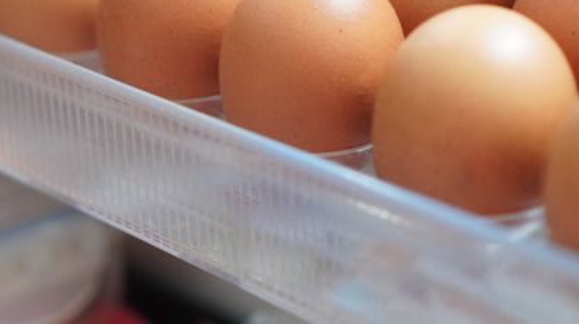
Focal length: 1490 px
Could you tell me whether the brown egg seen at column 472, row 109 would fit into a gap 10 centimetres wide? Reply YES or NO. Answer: YES
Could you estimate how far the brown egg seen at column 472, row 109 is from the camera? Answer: approximately 32.9 centimetres
